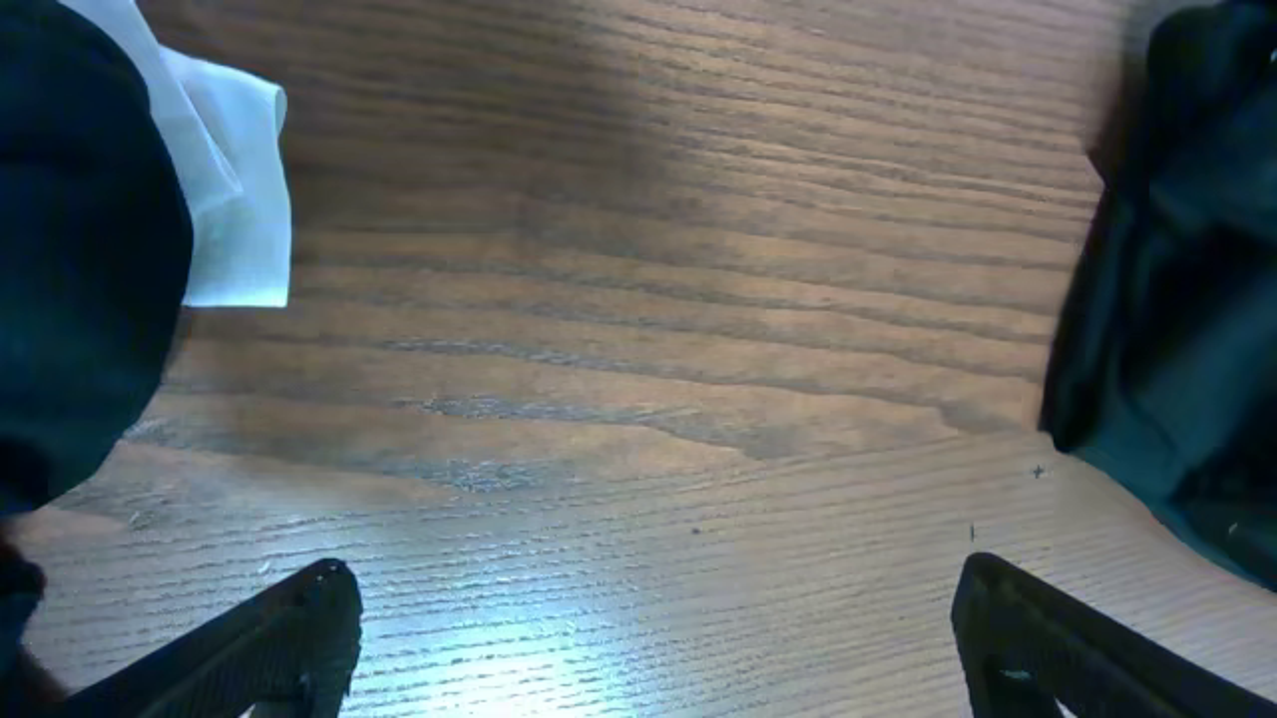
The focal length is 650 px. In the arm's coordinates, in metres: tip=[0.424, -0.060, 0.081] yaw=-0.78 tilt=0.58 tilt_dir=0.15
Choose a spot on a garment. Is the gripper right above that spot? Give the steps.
Garment: pixel (1178, 300)
Where the gripper would land: (519, 479)
Offset right in the picture ~ 0.244 m
Offset up in the picture ~ 0.058 m
Picture right, in the arm's axes = (cos(yaw), sin(yaw)) = (cos(-0.78), sin(-0.78)) = (0.711, -0.703)
Picture up, in the arm's axes = (-sin(yaw), cos(yaw)) = (0.703, 0.711)
Move = offset right * picture right + offset up * picture up = 0.244 * (0.711, -0.703) + 0.058 * (0.703, 0.711) = (0.214, -0.130) m
Goal = tip + move = (0.424, -0.060) + (0.214, -0.130) = (0.638, -0.190) m
Length of the move = sqrt(0.214**2 + (-0.130)**2) = 0.250 m
Lined up (within 0.02 m)? 0.250 >= 0.02, so no
